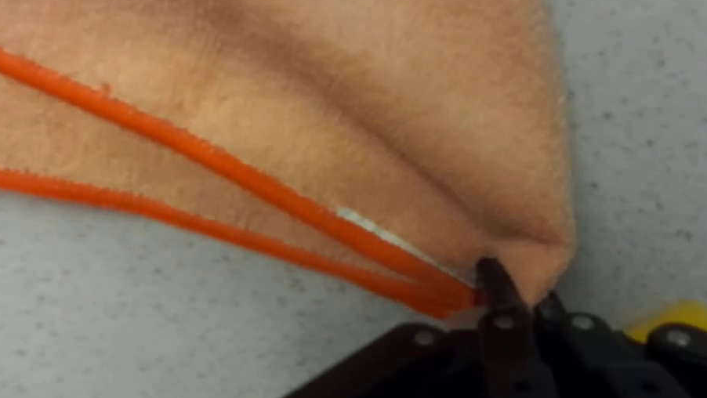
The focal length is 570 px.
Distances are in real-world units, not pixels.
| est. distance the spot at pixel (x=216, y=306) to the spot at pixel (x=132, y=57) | 7.5 cm |
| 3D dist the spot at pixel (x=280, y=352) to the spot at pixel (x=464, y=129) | 9.0 cm |
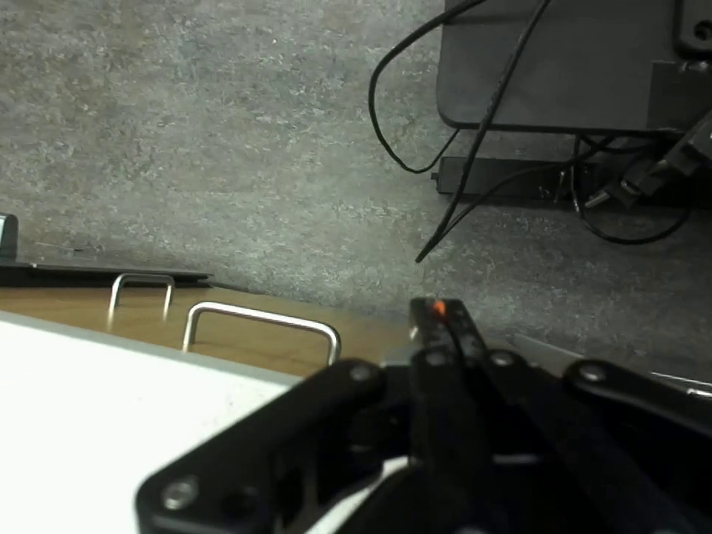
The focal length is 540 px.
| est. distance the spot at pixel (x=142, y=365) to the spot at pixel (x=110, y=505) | 6.9 cm |
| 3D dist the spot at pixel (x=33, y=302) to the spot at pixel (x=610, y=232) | 97.7 cm |
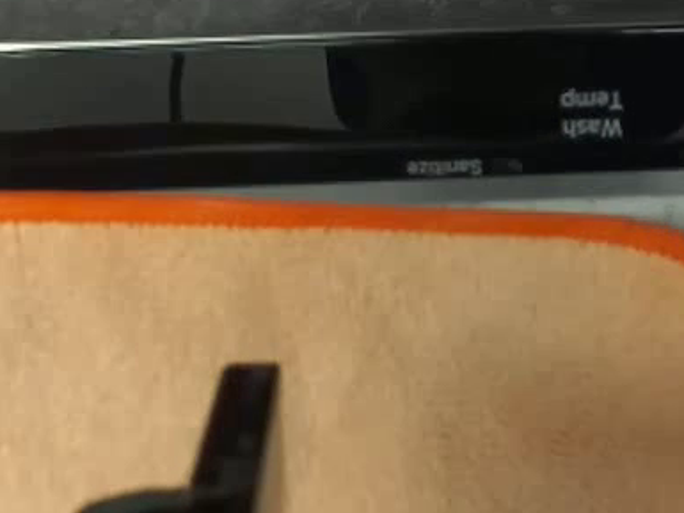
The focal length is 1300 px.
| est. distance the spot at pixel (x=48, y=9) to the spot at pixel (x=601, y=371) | 97.6 cm |
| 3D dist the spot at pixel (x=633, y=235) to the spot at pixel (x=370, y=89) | 9.0 cm |
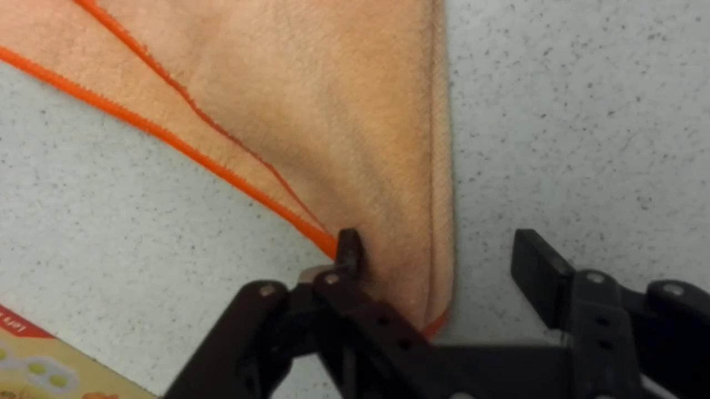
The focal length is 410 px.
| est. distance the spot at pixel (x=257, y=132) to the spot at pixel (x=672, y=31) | 15.9 cm |
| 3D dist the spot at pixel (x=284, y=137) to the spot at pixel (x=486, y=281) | 10.8 cm |
